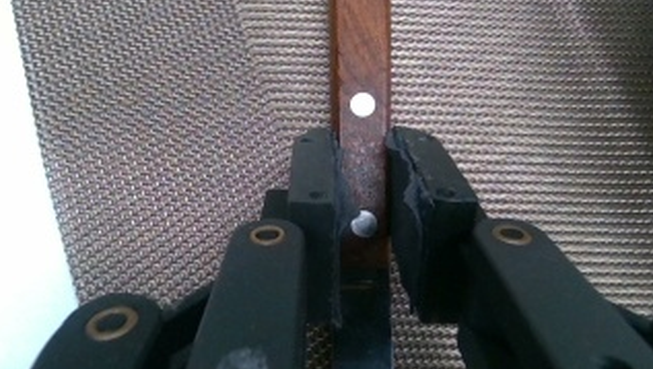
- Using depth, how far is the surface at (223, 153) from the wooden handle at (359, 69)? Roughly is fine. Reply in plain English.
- A straight line from the surface at (223, 153) to the wooden handle at (359, 69) would be 4 cm long.
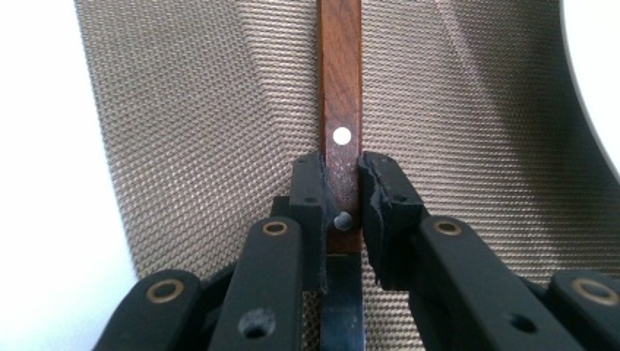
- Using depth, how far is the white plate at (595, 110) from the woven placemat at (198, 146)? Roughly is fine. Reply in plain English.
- A straight line from the white plate at (595, 110) to the woven placemat at (198, 146) would be 13 cm long.
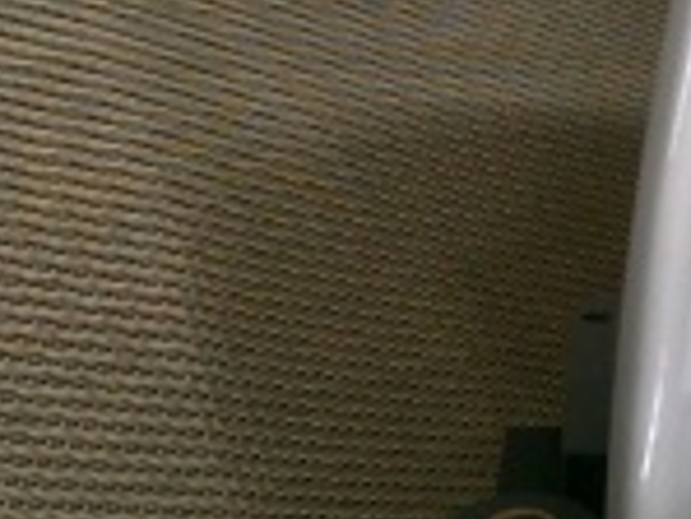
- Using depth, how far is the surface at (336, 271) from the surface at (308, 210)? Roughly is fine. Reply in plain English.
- A straight line from the surface at (336, 271) to the surface at (308, 210) would be 1 cm long.
